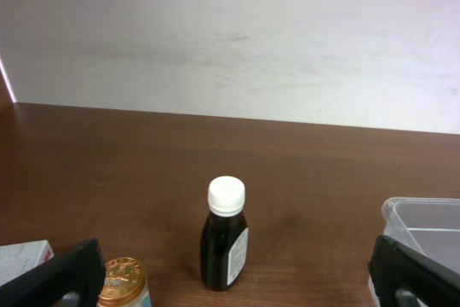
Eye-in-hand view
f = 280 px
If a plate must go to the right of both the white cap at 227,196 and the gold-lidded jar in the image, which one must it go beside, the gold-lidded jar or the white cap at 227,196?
The white cap.
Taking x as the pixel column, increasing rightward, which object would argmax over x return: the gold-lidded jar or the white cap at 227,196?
The white cap.
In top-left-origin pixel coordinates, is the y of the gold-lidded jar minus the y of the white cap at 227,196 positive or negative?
Positive.
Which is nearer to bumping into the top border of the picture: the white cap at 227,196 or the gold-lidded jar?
The white cap.
